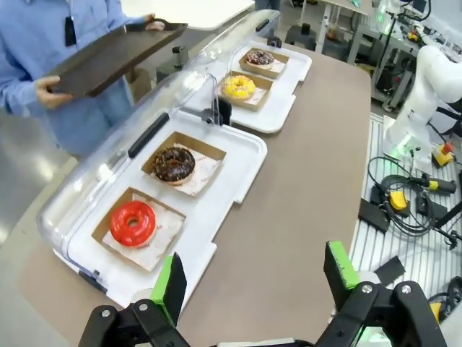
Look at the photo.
If you ran np.fliplr on the photo, which side would the red-glazed donut at column 132, row 227 appear on, left or right?
A. right
B. left
-> A. right
Relative to the yellow donut at column 238, row 87, does the red-glazed donut at column 132, row 227 belong to the foreground or the background of the shot?
A. the background
B. the foreground
-> B. the foreground
Suppose the red-glazed donut at column 132, row 227 stays put and the yellow donut at column 238, row 87 gets nudged toward it. Seen from the camera, does the yellow donut at column 238, row 87 slide left or right?
A. right
B. left
-> B. left
Measuring in pixels up from the bottom edge of the photo, is the red-glazed donut at column 132, row 227 at a lesser height than the chocolate donut at column 174, row 163?
A. yes
B. no
-> A. yes
